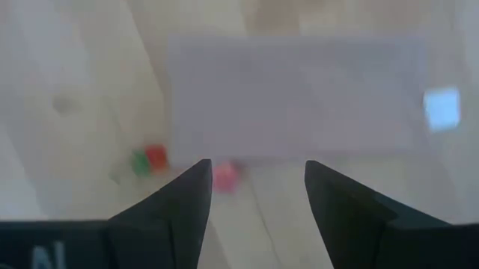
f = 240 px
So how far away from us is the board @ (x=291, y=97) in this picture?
Around 21.5 cm.
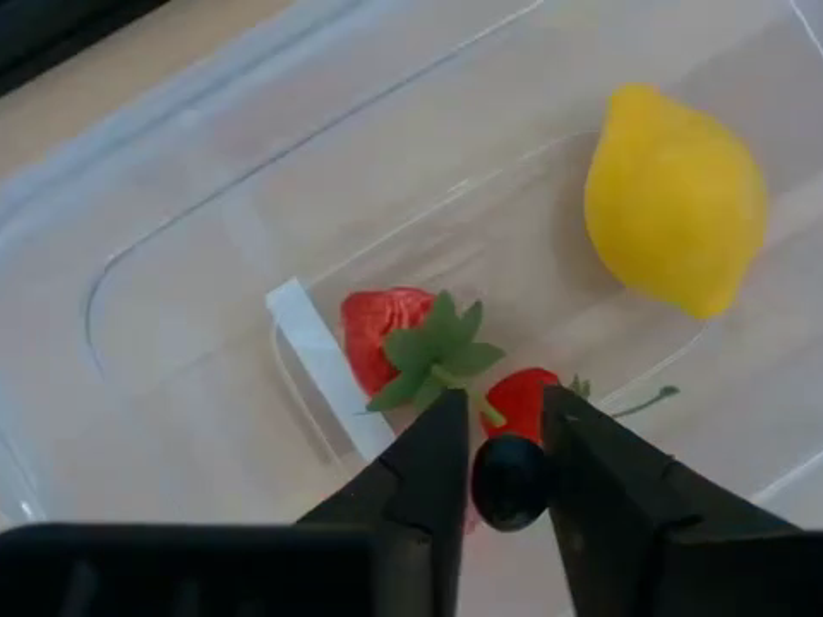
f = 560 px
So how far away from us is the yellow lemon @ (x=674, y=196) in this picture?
Around 14.0 cm.
